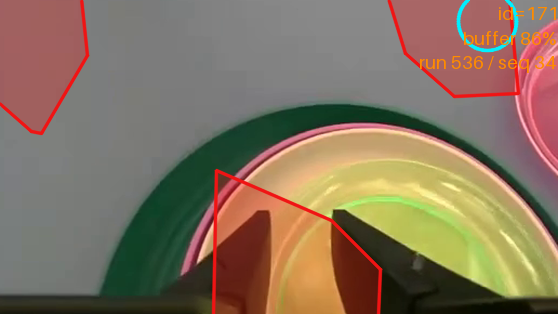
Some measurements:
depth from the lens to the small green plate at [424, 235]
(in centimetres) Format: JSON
{"estimate_cm": 18.6}
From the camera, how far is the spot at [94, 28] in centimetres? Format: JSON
{"estimate_cm": 26.9}
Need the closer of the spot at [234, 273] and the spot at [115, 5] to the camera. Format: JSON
{"estimate": "spot at [234, 273]"}
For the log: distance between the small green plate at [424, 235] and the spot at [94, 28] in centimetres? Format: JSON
{"estimate_cm": 27.5}
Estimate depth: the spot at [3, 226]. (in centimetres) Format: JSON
{"estimate_cm": 22.1}
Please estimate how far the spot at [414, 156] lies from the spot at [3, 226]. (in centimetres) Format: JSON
{"estimate_cm": 26.0}
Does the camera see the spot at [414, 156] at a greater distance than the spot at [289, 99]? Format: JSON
{"estimate": false}
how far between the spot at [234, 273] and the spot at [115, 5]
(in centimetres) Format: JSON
{"estimate_cm": 28.2}
